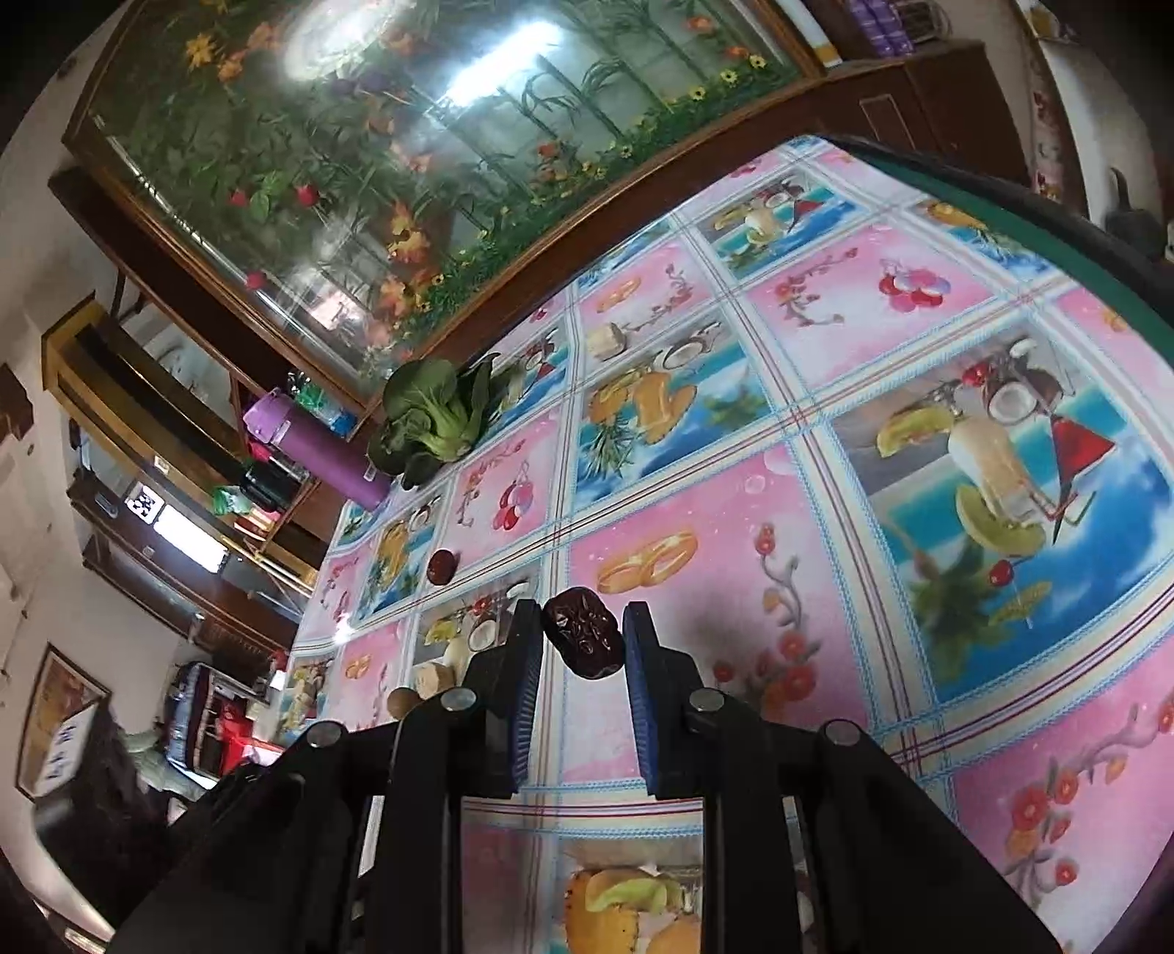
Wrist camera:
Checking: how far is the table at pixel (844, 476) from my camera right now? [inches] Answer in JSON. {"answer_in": 6.1}
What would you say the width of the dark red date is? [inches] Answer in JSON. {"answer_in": 0.7}
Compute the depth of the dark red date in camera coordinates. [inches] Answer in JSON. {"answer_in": 4.4}
